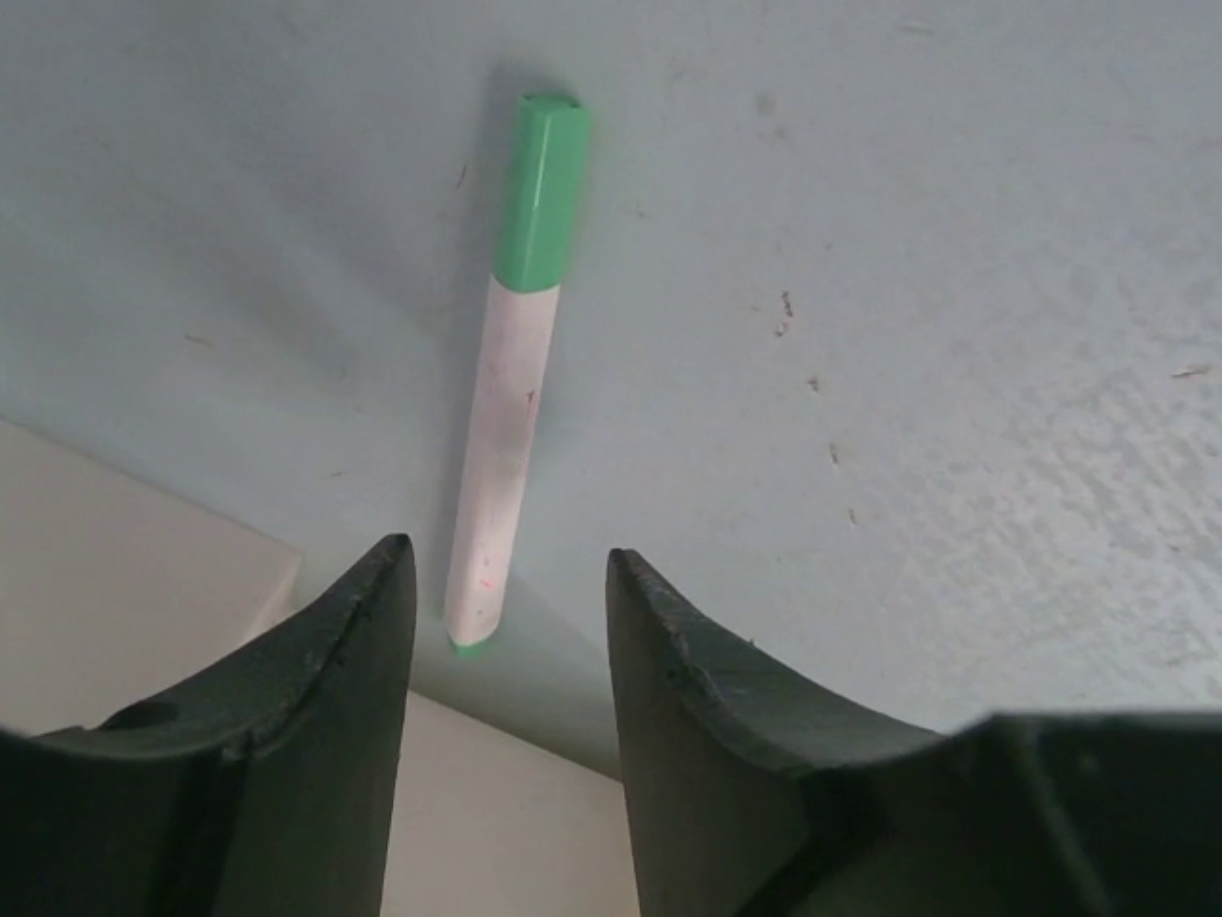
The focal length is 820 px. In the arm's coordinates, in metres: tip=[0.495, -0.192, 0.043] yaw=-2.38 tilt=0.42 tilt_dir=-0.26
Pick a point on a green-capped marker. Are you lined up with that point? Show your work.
Green-capped marker: pixel (552, 119)
Going straight down, the gripper lands at: (534, 485)
Error right in the picture ≈ 0.004 m
Error up in the picture ≈ 0.072 m
Picture right, in the arm's axes = (cos(yaw), sin(yaw)) = (cos(-2.38), sin(-2.38)) = (-0.724, -0.690)
Picture up, in the arm's axes = (-sin(yaw), cos(yaw)) = (0.690, -0.724)
Move = error right × picture right + error up × picture up = 0.004 × (-0.724, -0.690) + 0.072 × (0.690, -0.724) = (0.047, -0.055) m
New position = tip + move = (0.495, -0.192) + (0.047, -0.055) = (0.542, -0.247) m
Length of the move = √(0.047² + (-0.055)²) = 0.072 m
Lined up (within 0.02 m)? 0.072 ≥ 0.02, so no
